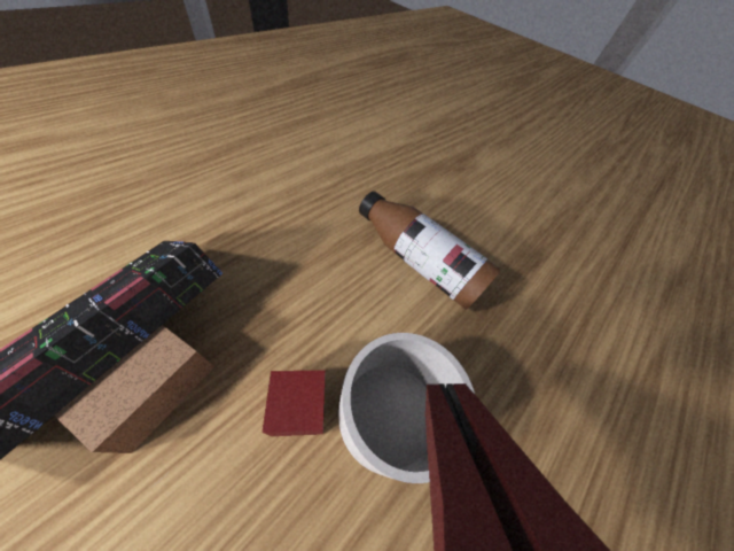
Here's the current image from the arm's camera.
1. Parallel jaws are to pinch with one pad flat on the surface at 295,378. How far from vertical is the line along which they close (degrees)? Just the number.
0
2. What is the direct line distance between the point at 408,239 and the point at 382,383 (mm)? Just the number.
131
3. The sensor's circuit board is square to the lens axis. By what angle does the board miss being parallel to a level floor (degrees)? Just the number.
34
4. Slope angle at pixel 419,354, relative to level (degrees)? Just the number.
90
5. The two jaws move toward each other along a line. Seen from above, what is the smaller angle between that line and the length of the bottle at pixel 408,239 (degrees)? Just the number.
44
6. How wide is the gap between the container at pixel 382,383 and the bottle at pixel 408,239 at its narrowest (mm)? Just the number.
72
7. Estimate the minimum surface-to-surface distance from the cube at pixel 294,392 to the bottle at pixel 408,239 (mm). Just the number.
131
